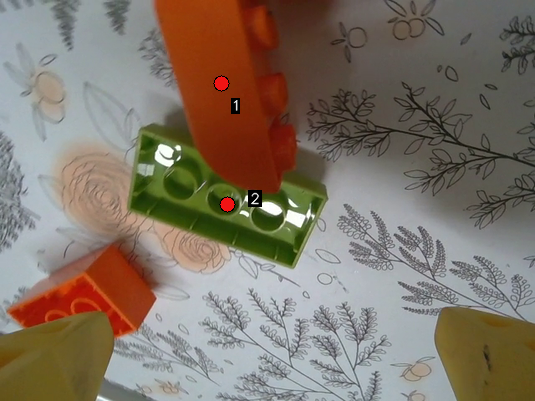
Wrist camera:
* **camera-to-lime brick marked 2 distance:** 0.115 m.
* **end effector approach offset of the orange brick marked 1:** 0.011 m.
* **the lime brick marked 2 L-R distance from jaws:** 0.016 m to the left.
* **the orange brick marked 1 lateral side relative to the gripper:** Left.
